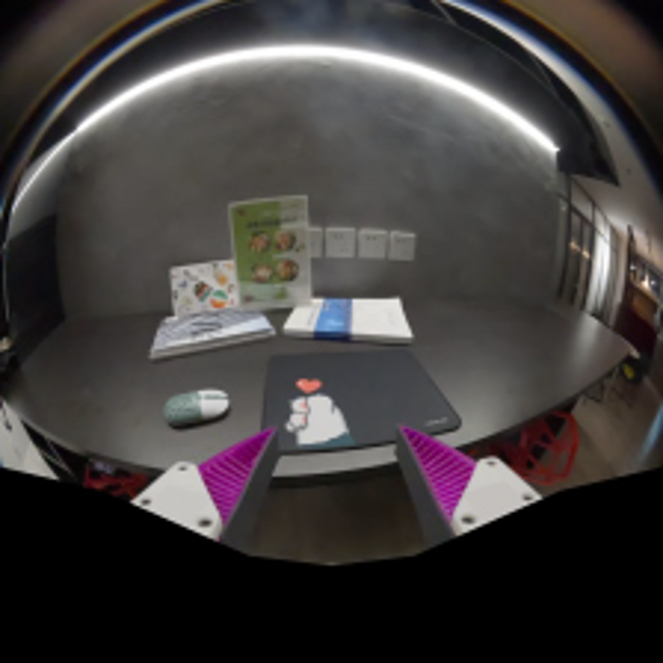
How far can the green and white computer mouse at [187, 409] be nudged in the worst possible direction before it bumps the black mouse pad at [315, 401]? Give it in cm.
About 5cm
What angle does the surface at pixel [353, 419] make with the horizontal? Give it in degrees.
About 1°
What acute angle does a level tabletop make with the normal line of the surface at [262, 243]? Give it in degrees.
About 0°
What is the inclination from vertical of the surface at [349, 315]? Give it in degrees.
About 88°
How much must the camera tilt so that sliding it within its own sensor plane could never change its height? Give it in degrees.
About 65°
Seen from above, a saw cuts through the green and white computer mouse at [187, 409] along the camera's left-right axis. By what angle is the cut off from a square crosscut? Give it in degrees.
About 60°
